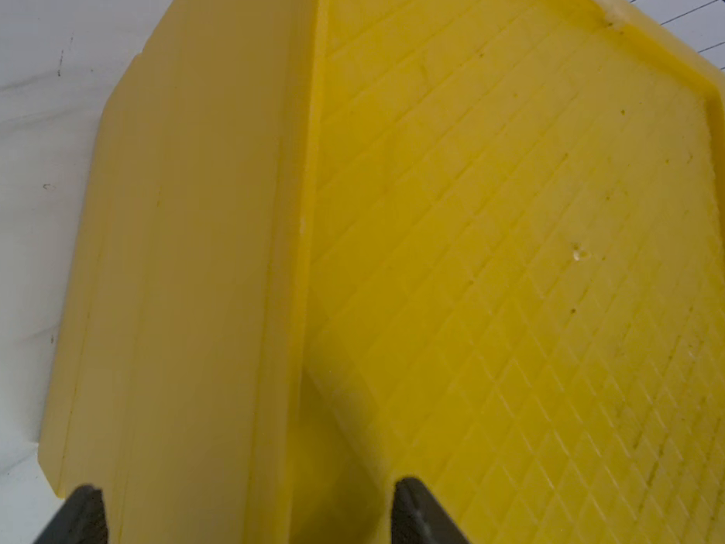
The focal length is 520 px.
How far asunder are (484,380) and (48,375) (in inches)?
8.87

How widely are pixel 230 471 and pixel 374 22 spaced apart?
96 mm

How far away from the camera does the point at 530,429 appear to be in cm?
14.3

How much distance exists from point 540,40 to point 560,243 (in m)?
0.058

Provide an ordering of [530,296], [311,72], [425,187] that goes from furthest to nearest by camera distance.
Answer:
[530,296] > [425,187] > [311,72]

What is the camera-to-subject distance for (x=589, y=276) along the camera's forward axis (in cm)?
17.0

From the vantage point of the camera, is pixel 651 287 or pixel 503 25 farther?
pixel 651 287

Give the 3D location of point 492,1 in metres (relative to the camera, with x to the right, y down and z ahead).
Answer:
(0.035, -0.072, 0.153)

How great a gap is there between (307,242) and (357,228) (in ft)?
0.056

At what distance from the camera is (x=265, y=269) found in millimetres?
102

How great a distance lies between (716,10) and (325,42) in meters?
0.611

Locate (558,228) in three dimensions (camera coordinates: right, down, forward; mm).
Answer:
(52, -13, 162)

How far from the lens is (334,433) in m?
0.103

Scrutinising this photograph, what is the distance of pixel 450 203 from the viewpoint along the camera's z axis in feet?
0.436

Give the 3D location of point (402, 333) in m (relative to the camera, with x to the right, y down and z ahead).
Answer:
(0.007, 0.012, 0.118)

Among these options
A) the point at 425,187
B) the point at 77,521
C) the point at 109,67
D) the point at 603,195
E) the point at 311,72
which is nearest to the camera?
the point at 77,521

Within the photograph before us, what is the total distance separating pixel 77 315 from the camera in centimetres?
23.1

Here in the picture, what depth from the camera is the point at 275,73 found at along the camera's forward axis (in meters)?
0.113

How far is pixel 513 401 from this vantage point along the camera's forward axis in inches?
5.51

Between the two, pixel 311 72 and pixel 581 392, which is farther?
pixel 581 392

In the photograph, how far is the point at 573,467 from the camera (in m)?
0.153

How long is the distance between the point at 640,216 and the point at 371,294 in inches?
4.72

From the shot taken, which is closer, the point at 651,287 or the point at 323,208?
the point at 323,208
